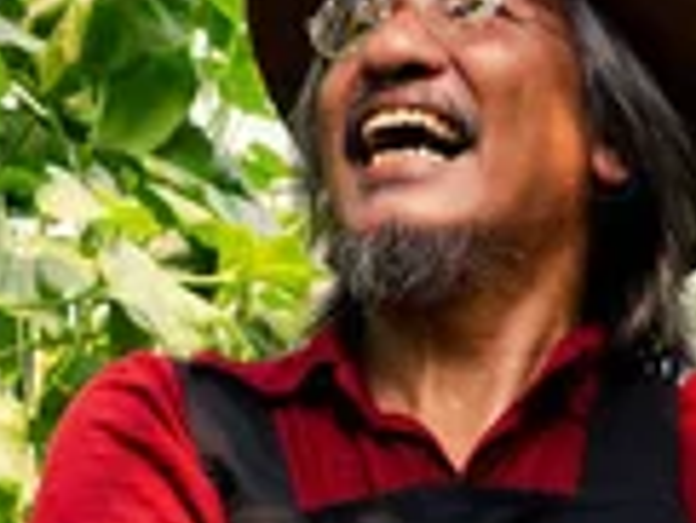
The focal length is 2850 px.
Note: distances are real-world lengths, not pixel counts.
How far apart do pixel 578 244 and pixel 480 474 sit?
188 mm

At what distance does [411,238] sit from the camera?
1.29 m

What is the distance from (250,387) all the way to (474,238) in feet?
0.41

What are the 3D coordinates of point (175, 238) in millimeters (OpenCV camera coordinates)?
(-141, -19, 2326)

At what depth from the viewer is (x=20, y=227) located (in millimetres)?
2097

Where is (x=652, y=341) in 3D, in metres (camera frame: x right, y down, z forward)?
(0.15, 0.04, 1.40)

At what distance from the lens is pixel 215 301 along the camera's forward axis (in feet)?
7.86

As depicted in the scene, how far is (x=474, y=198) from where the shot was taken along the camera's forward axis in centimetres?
130

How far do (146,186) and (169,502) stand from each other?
44.3 inches

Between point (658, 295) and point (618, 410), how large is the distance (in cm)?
15

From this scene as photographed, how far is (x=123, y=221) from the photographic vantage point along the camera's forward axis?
1994 millimetres

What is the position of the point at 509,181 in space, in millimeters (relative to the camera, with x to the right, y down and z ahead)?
(74, -37, 1324)

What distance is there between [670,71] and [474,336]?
220mm

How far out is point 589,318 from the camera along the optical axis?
4.67 ft

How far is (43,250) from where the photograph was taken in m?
1.96

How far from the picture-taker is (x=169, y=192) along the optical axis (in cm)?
227

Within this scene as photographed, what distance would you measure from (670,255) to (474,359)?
14 centimetres

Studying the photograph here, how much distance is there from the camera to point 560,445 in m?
1.25
